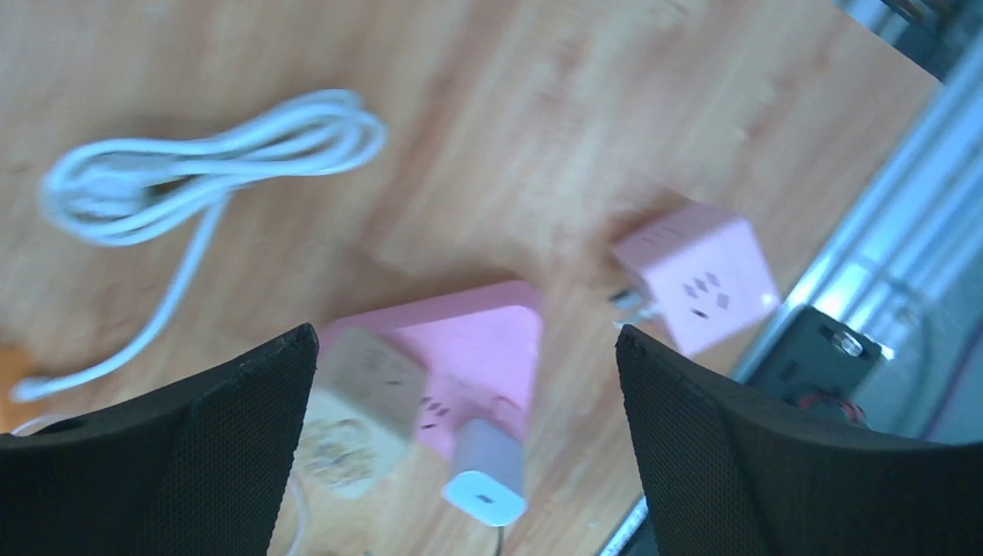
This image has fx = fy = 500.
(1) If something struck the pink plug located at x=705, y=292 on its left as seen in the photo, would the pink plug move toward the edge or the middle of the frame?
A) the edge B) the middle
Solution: A)
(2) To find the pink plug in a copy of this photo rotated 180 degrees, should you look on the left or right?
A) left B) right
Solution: A)
